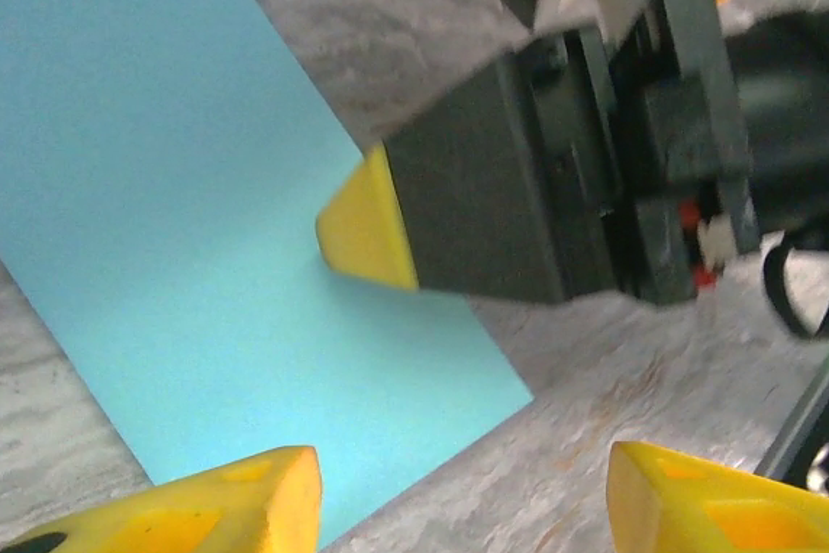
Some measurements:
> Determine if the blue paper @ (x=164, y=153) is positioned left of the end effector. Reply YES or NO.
YES
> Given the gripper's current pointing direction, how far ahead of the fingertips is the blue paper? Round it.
approximately 0.09 metres
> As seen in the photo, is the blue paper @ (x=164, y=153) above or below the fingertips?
above
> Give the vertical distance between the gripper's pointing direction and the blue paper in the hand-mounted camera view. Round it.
0.03 metres up
